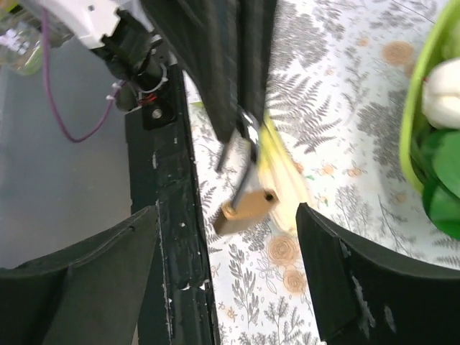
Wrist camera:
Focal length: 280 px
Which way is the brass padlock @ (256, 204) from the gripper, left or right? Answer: right
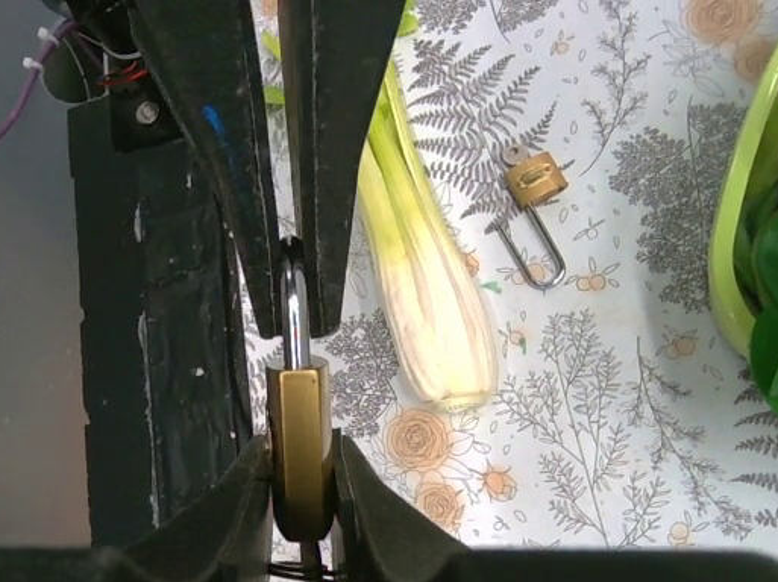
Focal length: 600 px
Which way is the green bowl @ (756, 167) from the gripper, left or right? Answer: right
